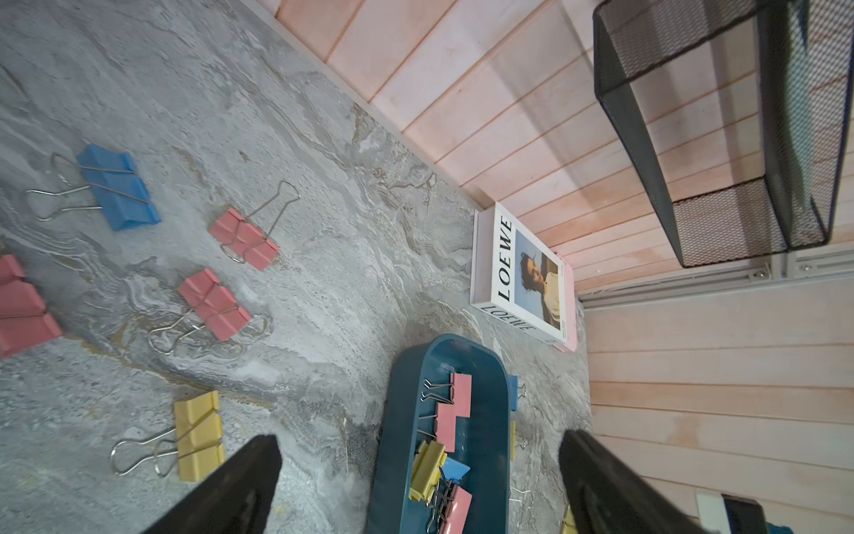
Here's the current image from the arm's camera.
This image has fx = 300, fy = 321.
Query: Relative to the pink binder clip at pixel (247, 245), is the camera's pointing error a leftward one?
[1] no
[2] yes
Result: 1
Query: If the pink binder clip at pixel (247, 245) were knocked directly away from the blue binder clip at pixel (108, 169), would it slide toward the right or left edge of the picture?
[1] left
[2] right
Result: 2
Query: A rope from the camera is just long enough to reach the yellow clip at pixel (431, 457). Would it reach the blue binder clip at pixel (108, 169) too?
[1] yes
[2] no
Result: 1
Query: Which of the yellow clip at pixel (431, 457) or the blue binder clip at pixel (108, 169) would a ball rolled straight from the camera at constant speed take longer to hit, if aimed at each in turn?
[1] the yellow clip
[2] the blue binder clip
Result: 1
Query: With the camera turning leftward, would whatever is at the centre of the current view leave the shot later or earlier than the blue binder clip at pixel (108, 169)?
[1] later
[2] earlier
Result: 2
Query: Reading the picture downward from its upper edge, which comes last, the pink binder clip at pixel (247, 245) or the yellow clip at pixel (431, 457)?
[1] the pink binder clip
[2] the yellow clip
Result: 2
